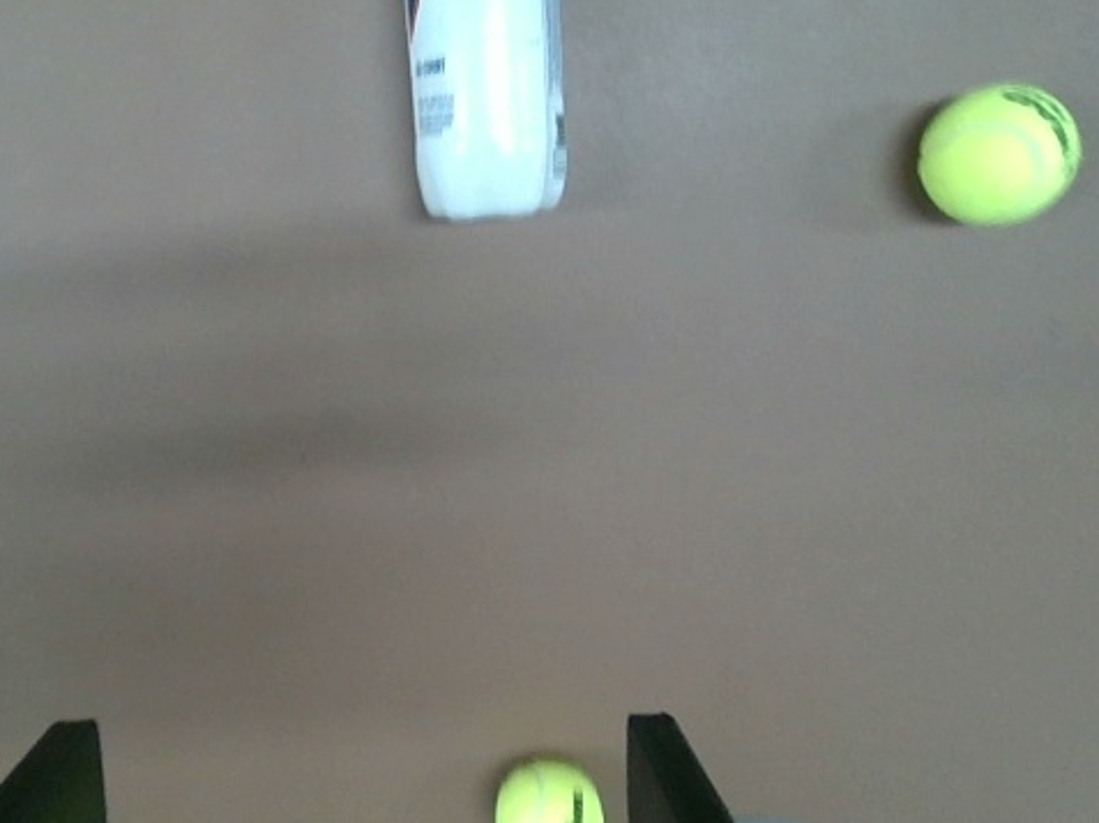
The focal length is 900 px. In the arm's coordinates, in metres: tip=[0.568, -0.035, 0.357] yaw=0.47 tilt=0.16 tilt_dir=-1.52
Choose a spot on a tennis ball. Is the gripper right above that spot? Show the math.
Tennis ball: pixel (1001, 153)
Going straight down, the gripper lands at: (441, 343)
Gap right in the image ≈ 0.267 m
Gap up in the image ≈ 0.104 m
Image right, in the arm's axes = (cos(yaw), sin(yaw)) = (cos(0.47), sin(0.47)) = (0.892, 0.453)
Image up, in the arm's axes = (-sin(yaw), cos(yaw)) = (-0.453, 0.892)
Move = gap right × image right + gap up × image up = 0.267 × (0.892, 0.453) + 0.104 × (-0.453, 0.892) = (0.191, 0.214) m
New position = tip + move = (0.568, -0.035) + (0.191, 0.214) = (0.759, 0.179) m
Distance to move = √(0.191² + 0.214²) = 0.287 m
Lined up (within 0.02 m)? 0.287 ≥ 0.02, so no
